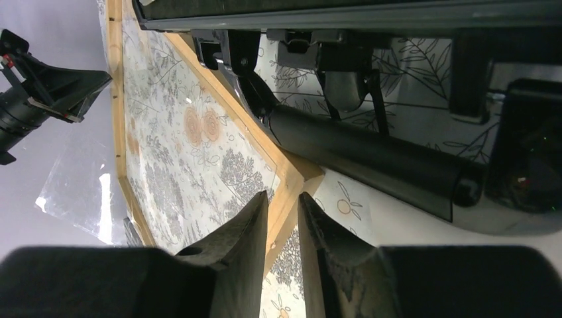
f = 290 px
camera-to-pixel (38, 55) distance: 493 millimeters
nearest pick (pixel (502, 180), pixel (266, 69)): pixel (502, 180)
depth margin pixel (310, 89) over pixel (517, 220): 77 millimeters
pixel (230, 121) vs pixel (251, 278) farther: pixel (230, 121)
